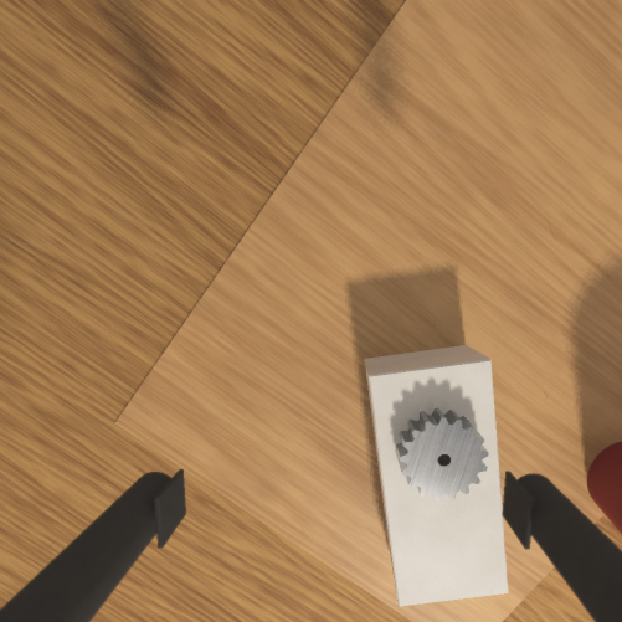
- Is the gear at (435, 443) within a radius of 20 cm around the gripper fingertips?
- Yes.
- Straight-line distance, gripper fingertips to pixel (575, 426), in cm?
- Approx. 18.9 cm.
- What's the distance between the gripper's fingertips and the box at (426, 528), in cm?
- Approx. 11.4 cm.
- fingers to pixel (279, 50) how far
I need it in cm.
- Approx. 21.9 cm.
- Could you work out how far sideways the hand has to go to line up with pixel (411, 99), in cm?
- Right 3.5 cm.
- tcp to pixel (411, 99) along the approach axis, how far
I need it in cm.
- Approx. 12.2 cm.
